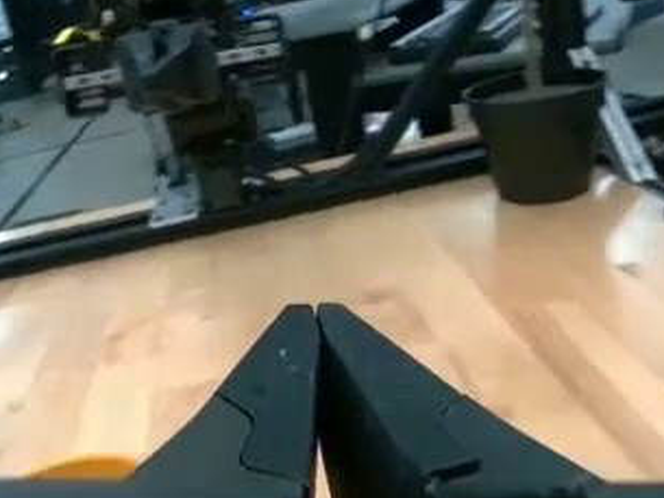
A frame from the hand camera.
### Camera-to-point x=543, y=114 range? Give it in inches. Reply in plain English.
That's 23.7 inches.

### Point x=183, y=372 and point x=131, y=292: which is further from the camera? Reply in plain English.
point x=131, y=292

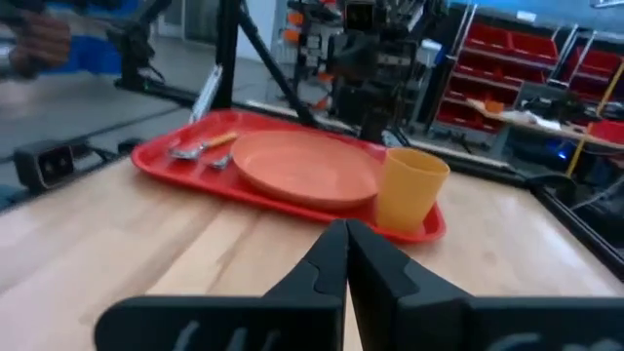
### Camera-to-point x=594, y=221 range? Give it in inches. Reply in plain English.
That's 91.4 inches.

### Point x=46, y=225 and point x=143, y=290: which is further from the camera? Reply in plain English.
point x=46, y=225

